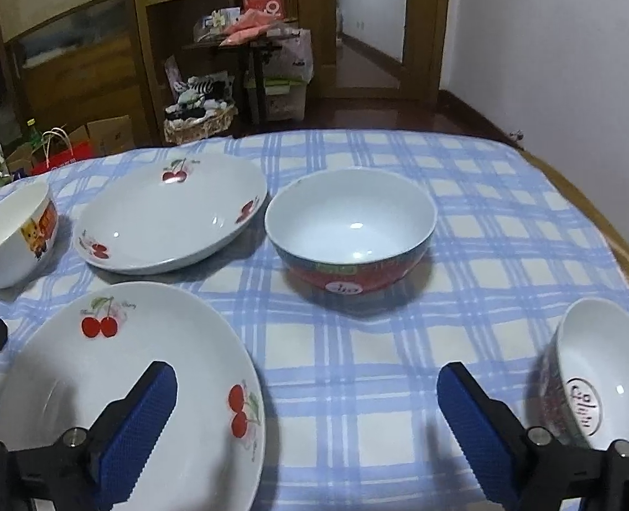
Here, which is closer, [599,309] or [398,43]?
[599,309]

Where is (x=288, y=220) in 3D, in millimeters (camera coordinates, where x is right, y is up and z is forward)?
(-18, 25, 241)

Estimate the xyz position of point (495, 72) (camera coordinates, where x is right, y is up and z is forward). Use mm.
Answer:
(896, 911, 1338)

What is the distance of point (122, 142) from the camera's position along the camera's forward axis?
3.494 feet

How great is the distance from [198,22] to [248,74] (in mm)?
386

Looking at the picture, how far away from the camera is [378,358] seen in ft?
0.62

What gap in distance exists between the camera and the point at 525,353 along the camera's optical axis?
18.8 cm

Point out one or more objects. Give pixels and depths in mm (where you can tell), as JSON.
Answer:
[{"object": "small bowl", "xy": [608, 391]}, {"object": "white wall", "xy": [613, 42]}, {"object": "small side table", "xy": [254, 42], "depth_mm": 1001}]

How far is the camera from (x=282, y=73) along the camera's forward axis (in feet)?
4.43

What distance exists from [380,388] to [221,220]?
0.667 ft

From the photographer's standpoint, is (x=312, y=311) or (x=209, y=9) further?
(x=209, y=9)

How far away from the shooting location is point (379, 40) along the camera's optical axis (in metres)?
1.72

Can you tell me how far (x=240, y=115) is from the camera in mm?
1435

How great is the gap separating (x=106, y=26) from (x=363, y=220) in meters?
1.46

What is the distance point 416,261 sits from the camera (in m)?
0.20

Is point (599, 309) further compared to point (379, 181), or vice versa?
point (379, 181)

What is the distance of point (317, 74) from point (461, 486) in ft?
6.47

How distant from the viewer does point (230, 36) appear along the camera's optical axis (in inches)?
36.31
